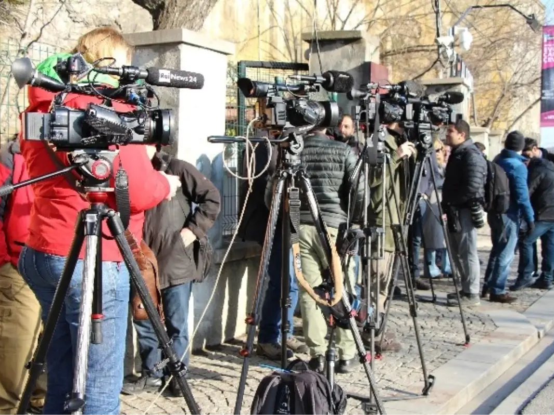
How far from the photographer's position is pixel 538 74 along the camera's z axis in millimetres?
27012

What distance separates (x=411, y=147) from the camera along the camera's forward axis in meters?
6.07

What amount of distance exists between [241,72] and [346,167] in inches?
82.1

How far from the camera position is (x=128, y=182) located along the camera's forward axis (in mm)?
3226

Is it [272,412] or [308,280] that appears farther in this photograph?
[308,280]

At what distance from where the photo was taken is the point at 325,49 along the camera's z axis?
8.91 m

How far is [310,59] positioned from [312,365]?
451cm

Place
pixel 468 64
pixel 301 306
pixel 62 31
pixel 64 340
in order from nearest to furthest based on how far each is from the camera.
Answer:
pixel 64 340
pixel 301 306
pixel 62 31
pixel 468 64

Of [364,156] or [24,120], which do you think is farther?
[364,156]

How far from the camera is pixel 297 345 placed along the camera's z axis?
21.5 feet

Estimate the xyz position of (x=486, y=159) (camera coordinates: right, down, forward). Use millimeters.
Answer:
(2434, -559, 8854)

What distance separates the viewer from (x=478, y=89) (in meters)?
26.1

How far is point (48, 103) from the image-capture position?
3238 millimetres

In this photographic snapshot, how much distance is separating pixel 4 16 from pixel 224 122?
6992mm

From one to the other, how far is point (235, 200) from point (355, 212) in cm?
155

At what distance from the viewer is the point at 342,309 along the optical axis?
14.2ft

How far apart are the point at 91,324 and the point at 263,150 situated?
3.63 metres

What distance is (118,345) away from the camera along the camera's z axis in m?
3.27

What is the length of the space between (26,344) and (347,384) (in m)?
2.27

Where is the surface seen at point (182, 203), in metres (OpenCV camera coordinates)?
(-0.69, -0.03, 5.57)

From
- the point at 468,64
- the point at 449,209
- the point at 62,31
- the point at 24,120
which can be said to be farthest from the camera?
the point at 468,64

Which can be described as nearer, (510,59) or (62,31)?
(62,31)

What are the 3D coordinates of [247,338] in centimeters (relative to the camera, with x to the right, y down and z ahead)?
(-16, 72, 418)
